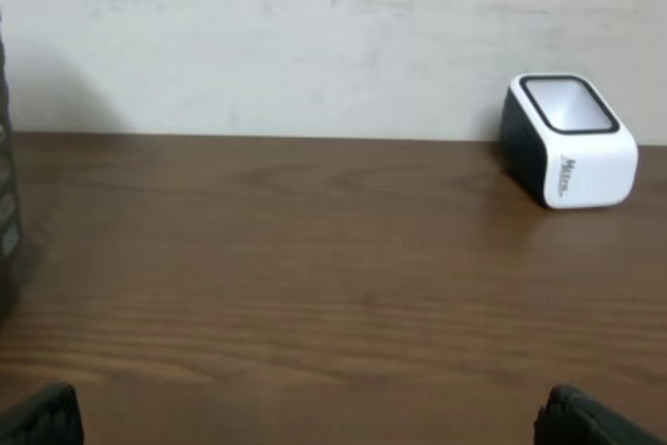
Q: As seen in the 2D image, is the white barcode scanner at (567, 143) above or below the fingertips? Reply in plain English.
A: The white barcode scanner at (567, 143) appears above the fingertips in the 2D image.
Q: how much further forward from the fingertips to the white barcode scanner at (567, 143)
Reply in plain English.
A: Ignoring sideways offset, the white barcode scanner at (567, 143) is ahead of the fingertips along the tool axis by 38.1 cm.
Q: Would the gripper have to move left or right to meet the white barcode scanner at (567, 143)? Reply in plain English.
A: With respect to the fingers, the white barcode scanner at (567, 143) is located on the right.
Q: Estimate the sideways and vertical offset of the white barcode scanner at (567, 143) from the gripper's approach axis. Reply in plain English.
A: The in-plane displacement from the gripper axis to the white barcode scanner at (567, 143) amounts to 21.9 cm right and 8.1 cm down.
